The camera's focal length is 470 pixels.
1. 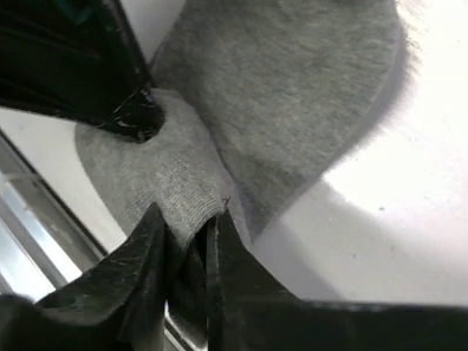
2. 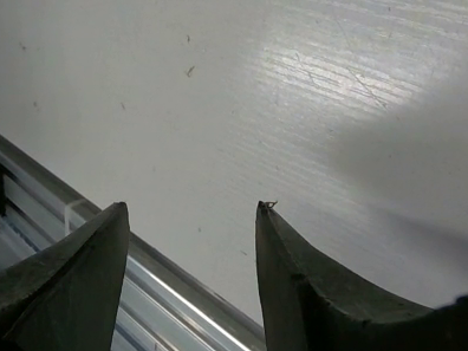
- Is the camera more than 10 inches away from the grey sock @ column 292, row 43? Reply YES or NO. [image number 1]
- NO.
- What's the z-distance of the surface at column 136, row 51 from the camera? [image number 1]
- 5.9 inches.
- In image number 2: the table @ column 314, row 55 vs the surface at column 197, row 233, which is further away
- The surface at column 197, row 233.
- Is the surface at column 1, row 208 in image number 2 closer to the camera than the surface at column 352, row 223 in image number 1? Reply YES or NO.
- NO.
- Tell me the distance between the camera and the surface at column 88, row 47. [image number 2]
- 10.1 inches.
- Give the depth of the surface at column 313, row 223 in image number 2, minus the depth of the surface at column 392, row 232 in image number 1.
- 1.3 inches.
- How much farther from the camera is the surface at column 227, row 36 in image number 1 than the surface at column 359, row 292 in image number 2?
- 3.6 inches.
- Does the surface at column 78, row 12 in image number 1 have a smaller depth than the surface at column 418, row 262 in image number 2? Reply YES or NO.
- YES.
